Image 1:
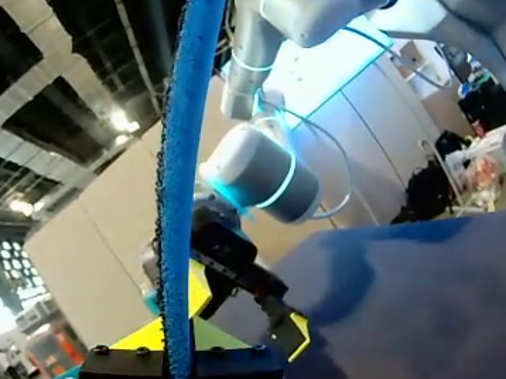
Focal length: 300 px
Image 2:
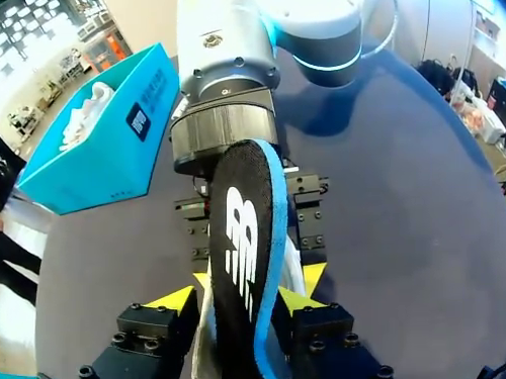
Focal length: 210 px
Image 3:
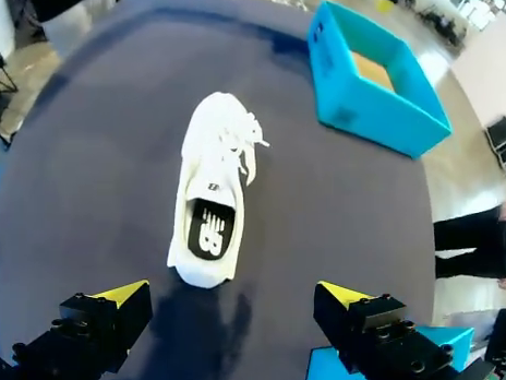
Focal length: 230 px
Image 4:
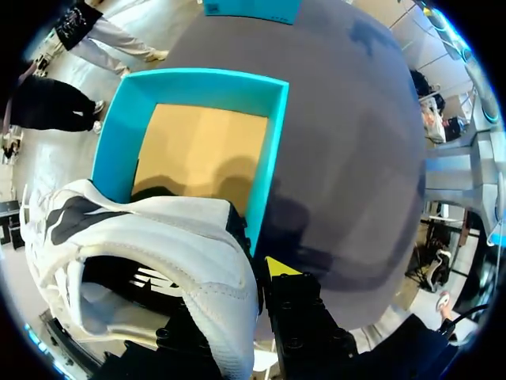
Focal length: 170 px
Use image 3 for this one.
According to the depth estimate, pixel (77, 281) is 24 cm from the camera.
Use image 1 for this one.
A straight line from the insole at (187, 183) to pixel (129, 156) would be 244 cm long.
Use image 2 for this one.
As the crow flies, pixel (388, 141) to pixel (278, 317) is 31 cm.
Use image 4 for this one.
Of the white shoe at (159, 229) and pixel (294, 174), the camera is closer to the white shoe at (159, 229).
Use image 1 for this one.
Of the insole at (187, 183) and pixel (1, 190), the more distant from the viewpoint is pixel (1, 190).
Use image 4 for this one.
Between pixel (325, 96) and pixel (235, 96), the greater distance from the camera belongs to pixel (325, 96).
